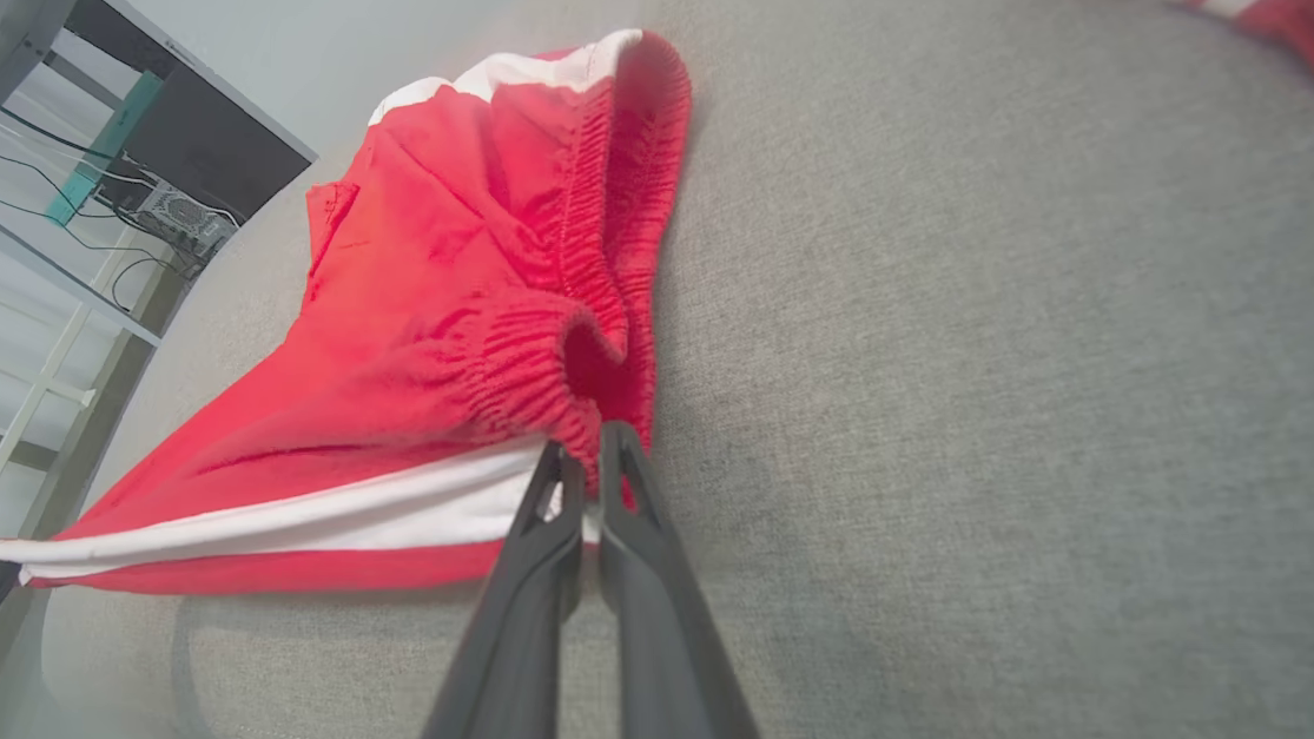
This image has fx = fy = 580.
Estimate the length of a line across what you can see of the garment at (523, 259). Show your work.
True size ≈ 24.3 cm
Edges: (221, 593), (687, 79)
Size in pixels = √((687 − 221)² + (593 − 79)²) = 694 px
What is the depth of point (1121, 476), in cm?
10.9
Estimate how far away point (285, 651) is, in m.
0.250
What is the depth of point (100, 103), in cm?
141.0
